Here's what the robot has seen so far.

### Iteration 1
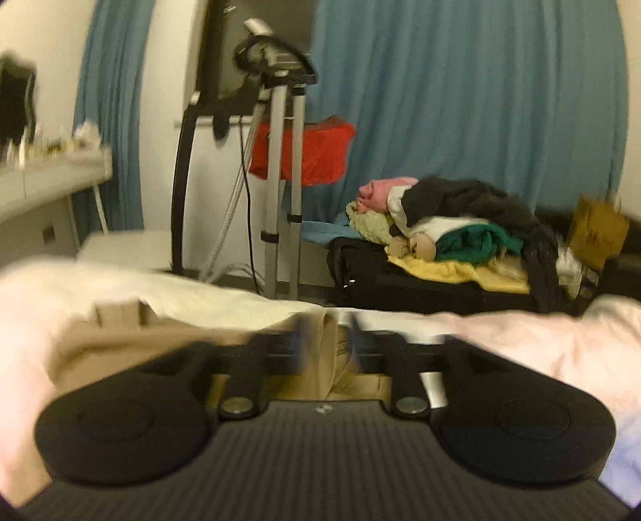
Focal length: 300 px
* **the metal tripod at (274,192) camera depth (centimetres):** 77.0
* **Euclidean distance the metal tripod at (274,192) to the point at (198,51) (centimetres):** 111.9
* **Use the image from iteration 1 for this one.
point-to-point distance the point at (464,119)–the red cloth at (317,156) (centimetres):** 74.4

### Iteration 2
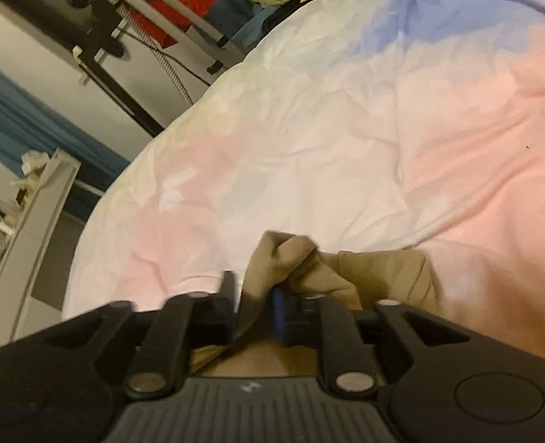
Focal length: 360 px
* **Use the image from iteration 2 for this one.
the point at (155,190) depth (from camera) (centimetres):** 49.8
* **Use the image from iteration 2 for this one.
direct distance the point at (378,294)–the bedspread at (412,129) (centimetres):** 14.2
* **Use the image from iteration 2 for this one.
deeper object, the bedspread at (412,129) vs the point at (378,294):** bedspread at (412,129)
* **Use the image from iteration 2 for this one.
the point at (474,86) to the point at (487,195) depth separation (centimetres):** 3.8
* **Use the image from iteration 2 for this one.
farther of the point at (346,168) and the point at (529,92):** point at (346,168)
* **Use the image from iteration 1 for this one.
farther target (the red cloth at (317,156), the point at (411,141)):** point at (411,141)
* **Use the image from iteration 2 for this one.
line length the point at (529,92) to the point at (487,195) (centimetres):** 8.4
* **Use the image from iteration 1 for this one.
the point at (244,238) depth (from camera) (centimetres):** 143.4
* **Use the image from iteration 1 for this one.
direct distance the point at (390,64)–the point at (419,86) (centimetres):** 16.0
